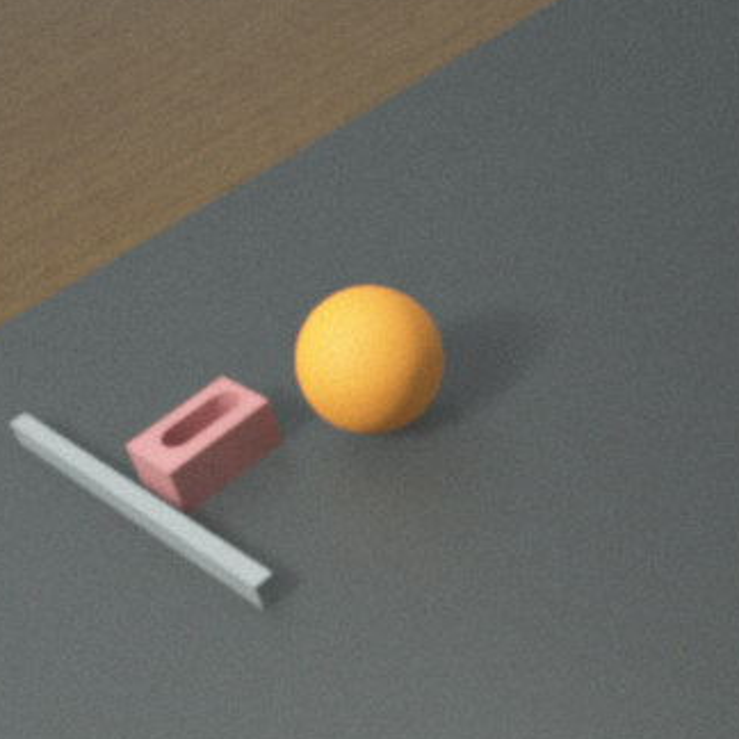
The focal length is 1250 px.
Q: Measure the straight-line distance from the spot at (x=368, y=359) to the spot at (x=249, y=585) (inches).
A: 4.7
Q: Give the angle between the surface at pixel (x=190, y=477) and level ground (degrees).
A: 90
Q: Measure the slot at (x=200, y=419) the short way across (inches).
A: 0.8
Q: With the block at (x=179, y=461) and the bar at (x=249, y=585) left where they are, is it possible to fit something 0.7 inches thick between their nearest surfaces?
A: Nope.
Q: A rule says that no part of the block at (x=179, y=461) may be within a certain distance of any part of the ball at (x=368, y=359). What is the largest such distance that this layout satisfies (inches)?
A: 0.8
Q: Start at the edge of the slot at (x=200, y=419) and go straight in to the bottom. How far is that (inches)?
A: 0.6
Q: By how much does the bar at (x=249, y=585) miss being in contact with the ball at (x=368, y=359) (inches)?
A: 3.2
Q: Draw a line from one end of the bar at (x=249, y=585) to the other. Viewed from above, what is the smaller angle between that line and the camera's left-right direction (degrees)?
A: 46
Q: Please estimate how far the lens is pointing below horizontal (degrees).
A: 34
